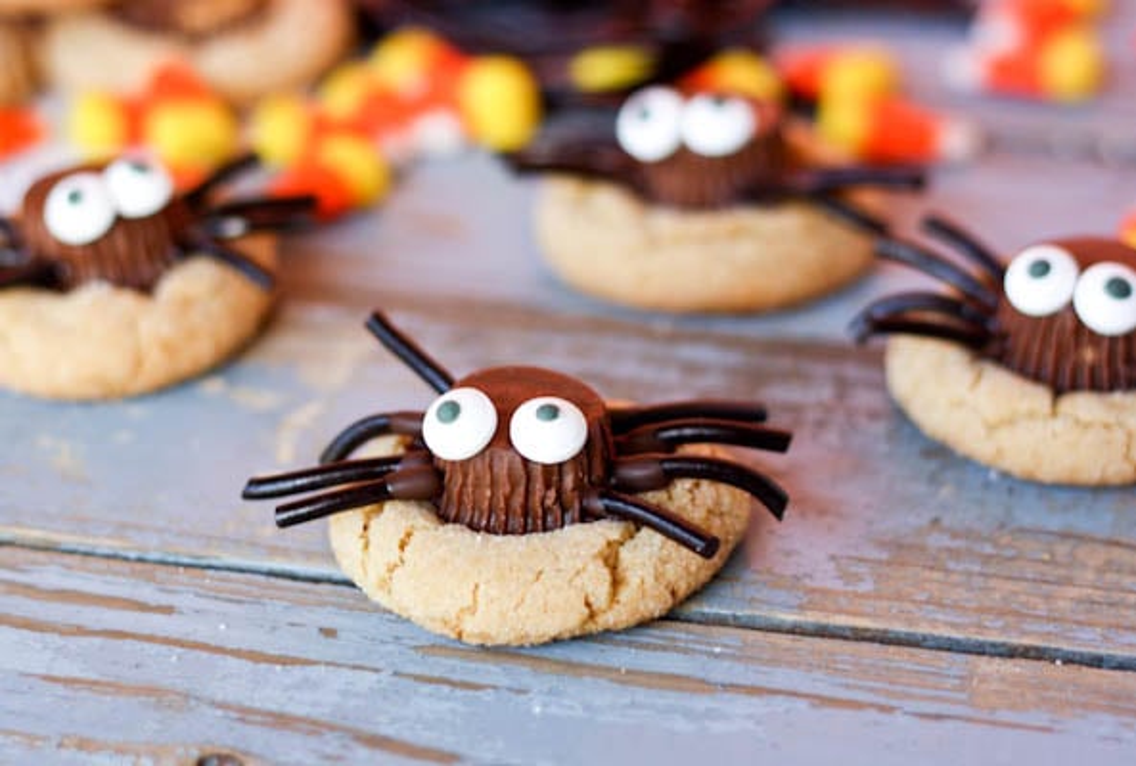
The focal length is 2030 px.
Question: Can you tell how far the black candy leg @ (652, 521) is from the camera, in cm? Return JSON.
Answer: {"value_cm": 31}

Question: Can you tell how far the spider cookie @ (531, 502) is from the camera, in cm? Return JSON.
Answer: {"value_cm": 32}

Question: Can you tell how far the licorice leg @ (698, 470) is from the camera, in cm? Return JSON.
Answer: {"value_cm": 32}

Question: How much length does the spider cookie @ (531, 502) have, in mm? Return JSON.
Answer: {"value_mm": 83}

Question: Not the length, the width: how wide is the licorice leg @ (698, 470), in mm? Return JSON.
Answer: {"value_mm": 3}

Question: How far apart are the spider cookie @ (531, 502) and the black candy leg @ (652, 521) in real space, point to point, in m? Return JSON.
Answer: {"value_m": 0.02}

